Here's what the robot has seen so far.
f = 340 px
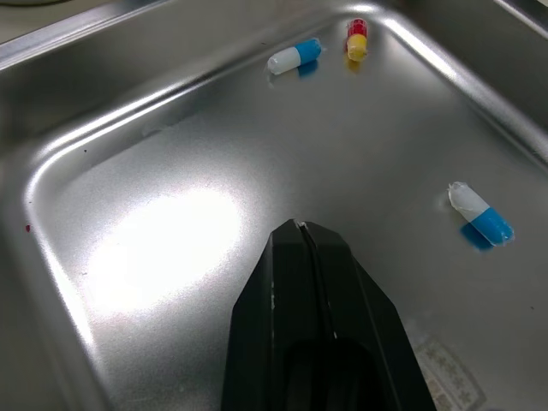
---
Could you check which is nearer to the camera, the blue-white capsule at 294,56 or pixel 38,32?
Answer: pixel 38,32
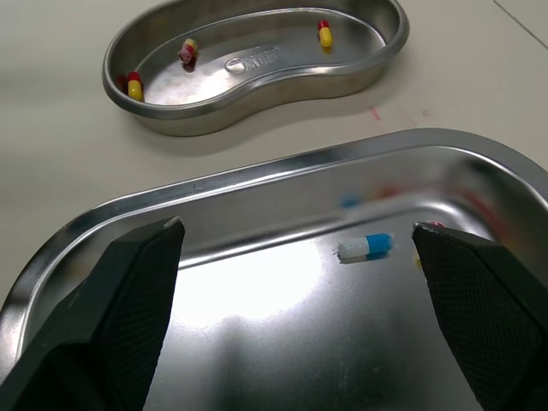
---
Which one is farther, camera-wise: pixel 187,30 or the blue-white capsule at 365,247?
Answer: pixel 187,30
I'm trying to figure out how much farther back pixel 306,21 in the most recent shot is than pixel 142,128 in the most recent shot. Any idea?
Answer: approximately 43 mm
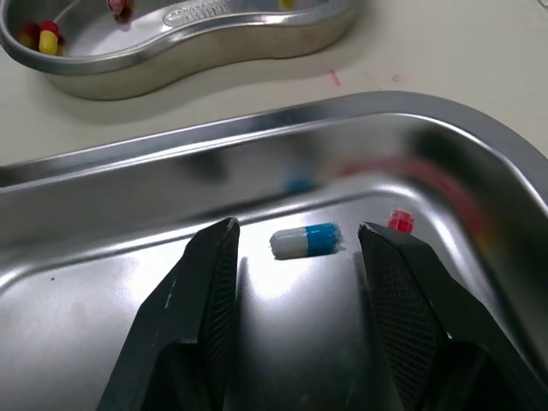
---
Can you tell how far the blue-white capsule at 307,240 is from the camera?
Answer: approximately 109 mm
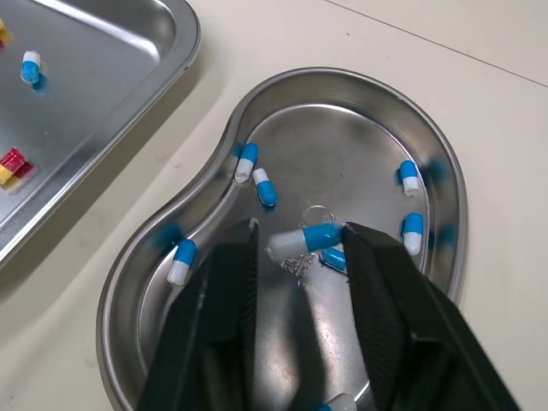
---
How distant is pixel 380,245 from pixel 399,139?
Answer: approximately 124 mm
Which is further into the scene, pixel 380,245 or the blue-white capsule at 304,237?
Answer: the blue-white capsule at 304,237
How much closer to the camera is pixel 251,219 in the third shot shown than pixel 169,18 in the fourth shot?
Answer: 65 mm
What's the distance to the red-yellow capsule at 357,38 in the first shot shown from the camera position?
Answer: approximately 137 mm
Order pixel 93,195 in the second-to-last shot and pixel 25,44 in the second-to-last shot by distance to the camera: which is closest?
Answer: pixel 93,195 in the second-to-last shot
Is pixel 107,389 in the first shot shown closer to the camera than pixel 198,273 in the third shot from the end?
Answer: yes
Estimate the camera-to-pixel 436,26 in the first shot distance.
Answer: approximately 141 mm
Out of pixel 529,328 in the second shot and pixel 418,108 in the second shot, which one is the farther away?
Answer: pixel 418,108 in the second shot
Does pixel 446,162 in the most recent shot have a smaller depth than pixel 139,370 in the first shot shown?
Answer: no
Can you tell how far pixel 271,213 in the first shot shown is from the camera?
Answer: approximately 110 mm
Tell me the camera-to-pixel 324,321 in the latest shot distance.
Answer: approximately 139 mm
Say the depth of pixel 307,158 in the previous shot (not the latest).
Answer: approximately 111 mm
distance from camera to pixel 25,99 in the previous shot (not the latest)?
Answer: approximately 160 mm
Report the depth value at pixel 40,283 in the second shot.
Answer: approximately 124 mm
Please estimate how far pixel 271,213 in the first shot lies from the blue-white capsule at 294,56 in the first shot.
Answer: approximately 67 mm
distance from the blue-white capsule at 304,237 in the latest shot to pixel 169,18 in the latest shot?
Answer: approximately 154 mm
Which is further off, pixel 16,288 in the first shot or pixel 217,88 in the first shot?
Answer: pixel 217,88 in the first shot
